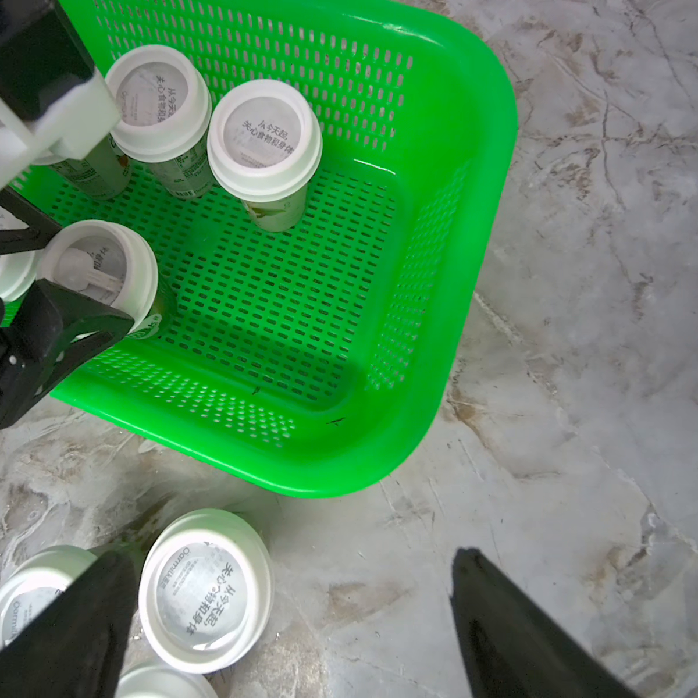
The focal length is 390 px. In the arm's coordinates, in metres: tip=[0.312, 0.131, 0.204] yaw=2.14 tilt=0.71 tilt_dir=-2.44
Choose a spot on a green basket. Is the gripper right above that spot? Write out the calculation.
Green basket: pixel (291, 376)
Going straight down, the gripper lands at: (324, 491)
Gap right in the picture ≈ -0.023 m
Gap up in the picture ≈ 0.076 m
Picture right, in the arm's axes = (cos(yaw), sin(yaw)) = (cos(2.14), sin(2.14)) = (-0.539, 0.842)
Picture up, in the arm's axes = (-sin(yaw), cos(yaw)) = (-0.842, -0.539)
Move = gap right × picture right + gap up × picture up = -0.023 × (-0.539, 0.842) + 0.076 × (-0.842, -0.539) = (-0.052, -0.060) m
Goal = tip + move = (0.312, 0.131) + (-0.052, -0.060) = (0.260, 0.071) m
Distance to move = √((-0.052)² + (-0.060)²) = 0.079 m
Lined up (within 0.02 m)? 0.079 ≥ 0.02, so no
